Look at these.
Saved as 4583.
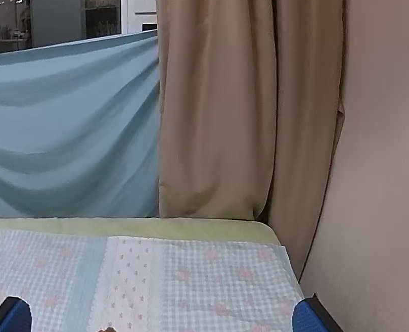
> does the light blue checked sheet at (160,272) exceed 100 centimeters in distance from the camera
No
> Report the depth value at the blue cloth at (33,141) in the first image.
About 111.1 centimeters
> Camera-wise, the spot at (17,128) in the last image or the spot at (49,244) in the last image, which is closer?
The spot at (49,244) in the last image
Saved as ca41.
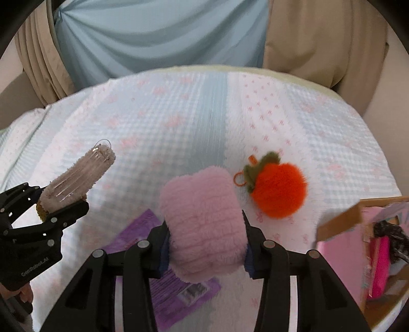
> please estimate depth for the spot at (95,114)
About 37.9 centimeters
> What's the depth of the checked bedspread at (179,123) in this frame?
About 31.7 centimeters
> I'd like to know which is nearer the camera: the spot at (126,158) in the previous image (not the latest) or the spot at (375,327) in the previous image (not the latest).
The spot at (375,327) in the previous image (not the latest)
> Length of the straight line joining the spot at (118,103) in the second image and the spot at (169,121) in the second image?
About 22.5 centimeters
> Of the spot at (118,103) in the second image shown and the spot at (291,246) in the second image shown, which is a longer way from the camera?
The spot at (118,103) in the second image shown
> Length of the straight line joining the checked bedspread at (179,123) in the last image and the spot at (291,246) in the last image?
About 30.5 centimeters
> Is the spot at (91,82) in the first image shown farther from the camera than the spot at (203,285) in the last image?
Yes
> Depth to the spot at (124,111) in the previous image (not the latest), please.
About 112.7 centimeters
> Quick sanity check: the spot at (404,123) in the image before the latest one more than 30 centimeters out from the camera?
Yes
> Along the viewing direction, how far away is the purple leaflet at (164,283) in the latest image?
About 16.5 centimeters
